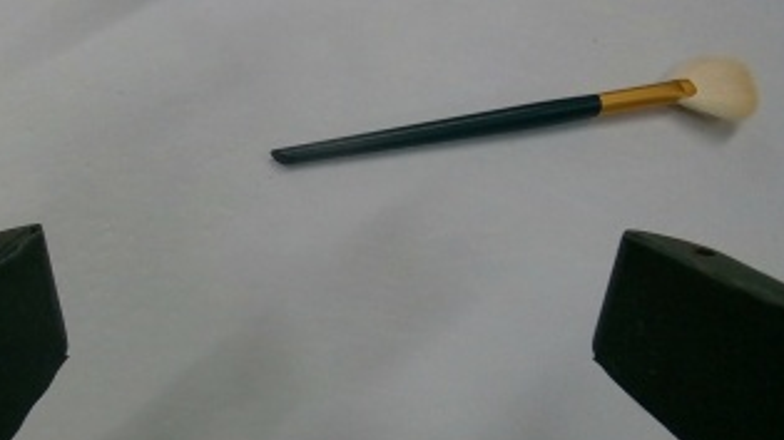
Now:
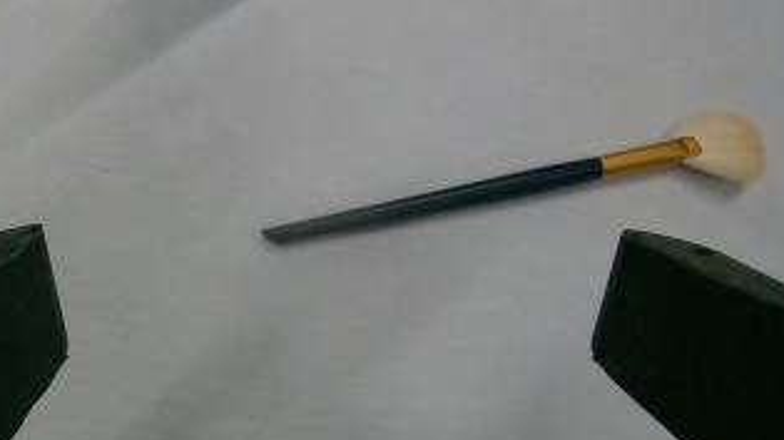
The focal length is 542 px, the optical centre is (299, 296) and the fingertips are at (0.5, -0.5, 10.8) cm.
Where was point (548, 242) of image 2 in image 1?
[547, 173]
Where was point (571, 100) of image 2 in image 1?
[571, 43]
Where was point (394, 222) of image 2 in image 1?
[399, 148]
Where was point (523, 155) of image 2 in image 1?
[525, 92]
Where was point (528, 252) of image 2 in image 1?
[528, 182]
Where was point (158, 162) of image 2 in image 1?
[169, 86]
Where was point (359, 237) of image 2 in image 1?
[365, 162]
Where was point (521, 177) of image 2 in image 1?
[523, 110]
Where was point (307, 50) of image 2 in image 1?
out of view
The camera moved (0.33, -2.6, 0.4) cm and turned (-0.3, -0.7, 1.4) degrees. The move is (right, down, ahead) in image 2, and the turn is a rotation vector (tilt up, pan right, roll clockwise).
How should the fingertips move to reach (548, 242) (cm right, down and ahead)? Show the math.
Match in image 1: (547, 173)
Lens distortion: small
Corrected for the turn = (547, 173) rotated by (0.3, 0.7, -1.4) degrees = (552, 163)
Shift in y = 163 − 242 = -79 px
Pixels from centre = 163 − 296 = -133 px
Depth = (focal length × move down − pixels from centre × move ahead) ÷ shift = (542 × (-2.6) − (-133) × 0.4) ÷ (-79) = (-1409.2 − (-53.2)) ÷ (-79) = -1356 ÷ (-79) = 17.2 cm
Right of the camera = (x − centre x) × depth ÷ focal length = (548 − 299) × 17.2 ÷ 542 = 7.9 cm
Down from the camera = (y − centre y) × depth ÷ focal length = (242 − 296) × 17.2 ÷ 542 = -1.7 cm
Offset = (right, down, depth) − fingertips = (7.9, -1.7, 17.2) − (0.5, -0.5, 10.8) = (7.4, -1.2, 6.4) cm
Is that point where the fingertips would close? no
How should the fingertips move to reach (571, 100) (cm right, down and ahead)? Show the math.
Match in image 1: (571, 43)
Lens distortion: small
Corrected for the turn = (571, 43) rotated by (0.3, 0.7, -1.4) degrees = (574, 31)
Shift in y = 31 − 100 = -69 px
Pixels from centre = 31 − 296 = -265 px
Depth = (focal length × move down − pixels from centre × move ahead) ÷ shift = (542 × (-2.6) − (-265) × 0.4) ÷ (-69) = (-1409.2 − (-106)) ÷ (-69) = -1303.2 ÷ (-69) = 18.9 cm
Right of the camera = (x − centre x) × depth ÷ focal length = (571 − 299) × 18.9 ÷ 542 = 9.5 cm
Down from the camera = (y − centre y) × depth ÷ focal length = (100 − 296) × 18.9 ÷ 542 = -6.8 cm
Offset = (right, down, depth) − fingertips = (9.5, -6.8, 18.9) − (0.5, -0.5, 10.8) = (9.0, -6.3, 8.1) cm
Is that point where the fingertips would close? no
